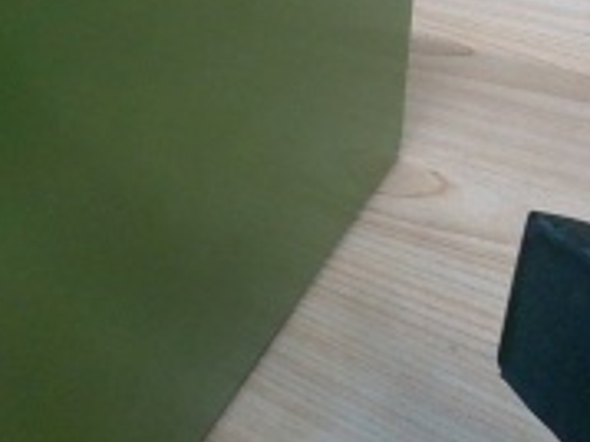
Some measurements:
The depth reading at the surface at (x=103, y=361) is eleven centimetres.
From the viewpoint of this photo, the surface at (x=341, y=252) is twenty centimetres away.
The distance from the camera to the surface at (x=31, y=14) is seven centimetres.
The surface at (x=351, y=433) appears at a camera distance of seventeen centimetres.
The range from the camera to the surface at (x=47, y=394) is ten centimetres.
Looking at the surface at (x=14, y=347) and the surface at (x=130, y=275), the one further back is the surface at (x=130, y=275).
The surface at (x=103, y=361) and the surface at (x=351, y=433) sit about seven centimetres from each other.
